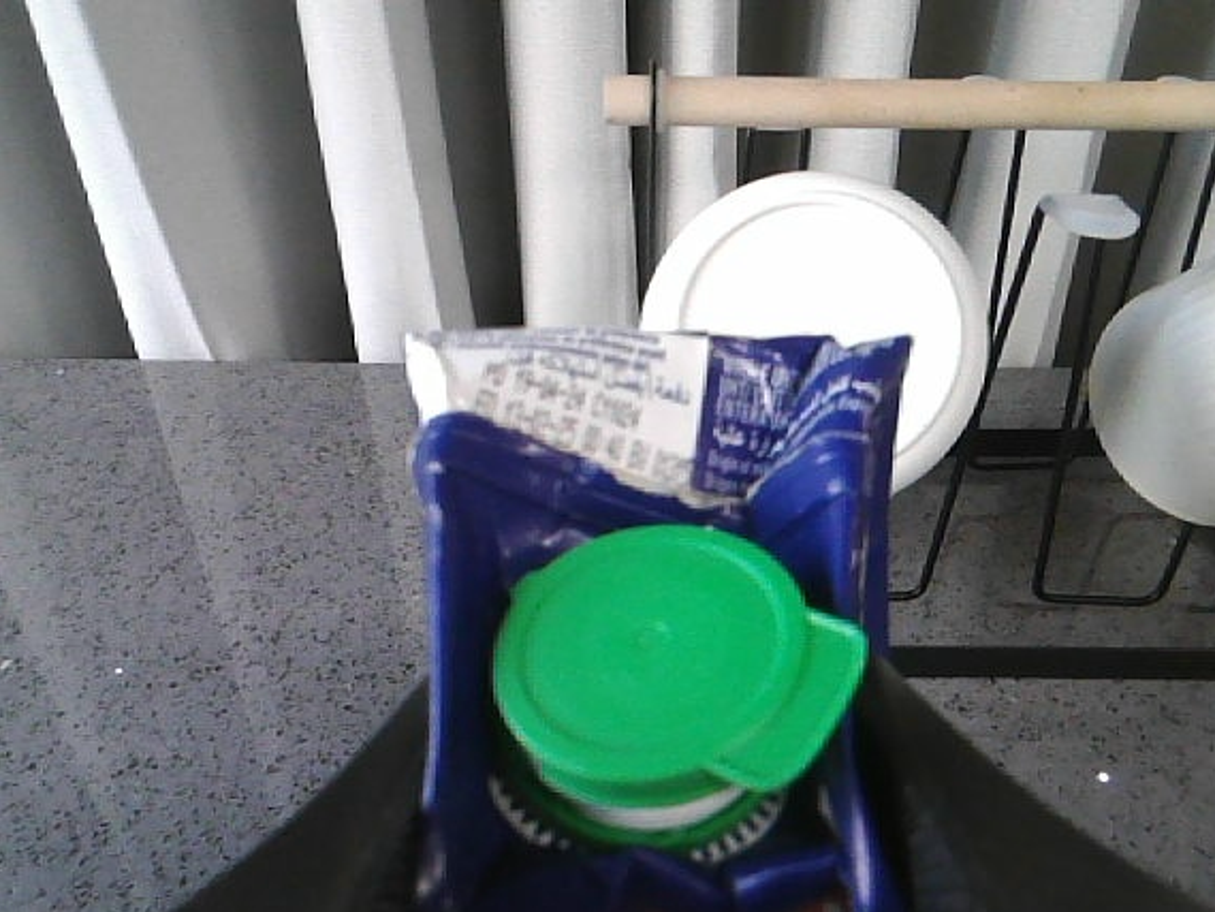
I'm curious how wide the green cap at (667, 671) is. Answer in a sentence. Answer: I'd say 32 mm.
Tell me how far into the scene the green cap at (667, 671) sits, measured from the camera. Tell me briefly. Answer: 89 mm, roughly.
